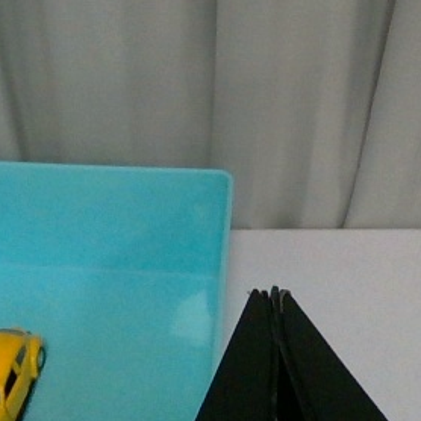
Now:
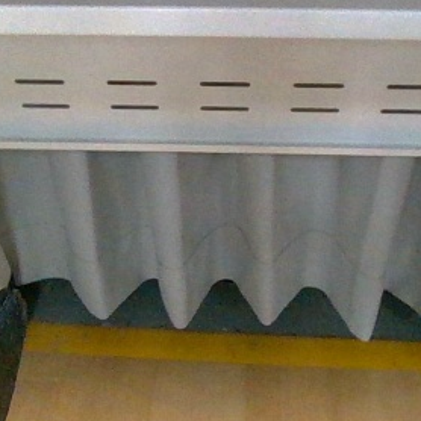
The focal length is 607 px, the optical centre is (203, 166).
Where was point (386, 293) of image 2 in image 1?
hidden
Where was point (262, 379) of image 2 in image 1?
out of view
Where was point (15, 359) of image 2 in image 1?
on the gripper
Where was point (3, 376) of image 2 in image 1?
on the gripper
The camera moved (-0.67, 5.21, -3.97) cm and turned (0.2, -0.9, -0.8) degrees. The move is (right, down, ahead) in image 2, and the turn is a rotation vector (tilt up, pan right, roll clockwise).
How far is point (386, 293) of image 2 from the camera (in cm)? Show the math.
Match in image 1: hidden, so can't triangulate
Depth by eye ≈ 84.3 cm
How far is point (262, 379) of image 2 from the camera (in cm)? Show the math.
Match in image 1: out of view, so can't triangulate
Depth by eye ≈ 78.9 cm
